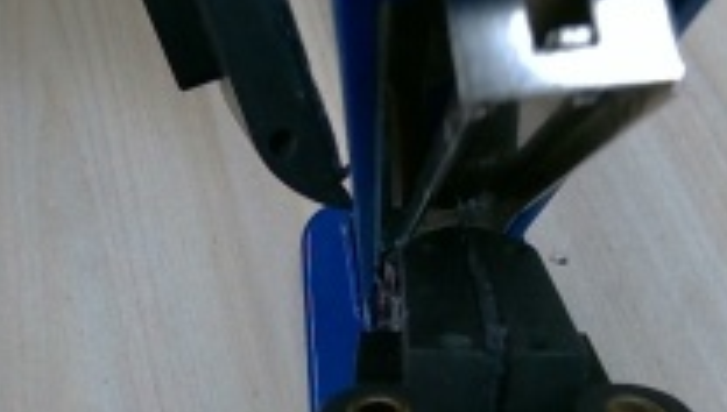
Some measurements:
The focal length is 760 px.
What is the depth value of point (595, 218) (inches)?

about 6.9 inches

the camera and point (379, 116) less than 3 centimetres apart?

no

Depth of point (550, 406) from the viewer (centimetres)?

about 7.4 centimetres

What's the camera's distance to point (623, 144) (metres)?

about 0.182 metres

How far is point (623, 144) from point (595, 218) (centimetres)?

about 2.1 centimetres

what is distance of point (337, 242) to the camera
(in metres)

about 0.169 metres

